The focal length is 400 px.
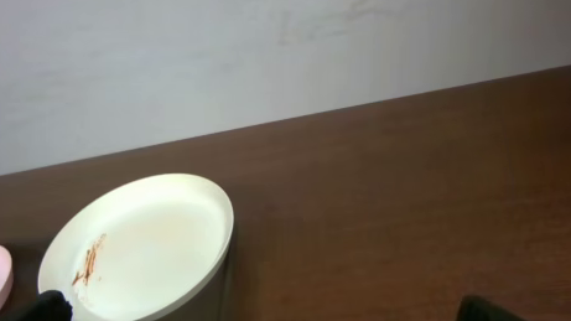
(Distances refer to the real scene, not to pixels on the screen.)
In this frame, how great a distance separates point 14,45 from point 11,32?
0.057ft

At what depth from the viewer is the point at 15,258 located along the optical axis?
0.427 metres

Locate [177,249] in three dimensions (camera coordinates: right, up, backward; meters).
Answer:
(-0.105, -0.087, -0.385)

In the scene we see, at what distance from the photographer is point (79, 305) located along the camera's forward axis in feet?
1.118

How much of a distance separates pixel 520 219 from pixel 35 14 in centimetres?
63.1

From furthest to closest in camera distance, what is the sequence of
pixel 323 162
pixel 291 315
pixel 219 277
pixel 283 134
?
pixel 283 134 > pixel 323 162 > pixel 219 277 > pixel 291 315

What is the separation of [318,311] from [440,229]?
0.432 ft

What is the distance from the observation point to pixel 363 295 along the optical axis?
0.305m

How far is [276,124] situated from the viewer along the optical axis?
613mm

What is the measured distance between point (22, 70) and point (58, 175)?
0.165 metres

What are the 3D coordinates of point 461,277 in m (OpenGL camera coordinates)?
(0.130, -0.087, -0.305)

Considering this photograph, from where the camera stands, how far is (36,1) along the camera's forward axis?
532 mm

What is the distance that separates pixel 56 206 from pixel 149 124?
18.2cm

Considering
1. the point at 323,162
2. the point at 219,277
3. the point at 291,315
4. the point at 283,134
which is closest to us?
the point at 291,315

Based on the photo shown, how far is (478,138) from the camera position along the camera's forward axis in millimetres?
474

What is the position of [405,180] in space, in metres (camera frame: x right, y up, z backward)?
(0.124, -0.021, -0.425)

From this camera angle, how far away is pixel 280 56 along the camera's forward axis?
58.3 centimetres

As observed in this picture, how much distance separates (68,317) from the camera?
0.305 ft

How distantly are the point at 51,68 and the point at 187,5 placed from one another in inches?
8.98

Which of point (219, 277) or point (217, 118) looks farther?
point (217, 118)

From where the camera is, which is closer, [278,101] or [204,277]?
[204,277]

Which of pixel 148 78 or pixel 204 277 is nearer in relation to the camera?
pixel 204 277

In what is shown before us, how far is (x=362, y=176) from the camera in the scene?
1.468ft
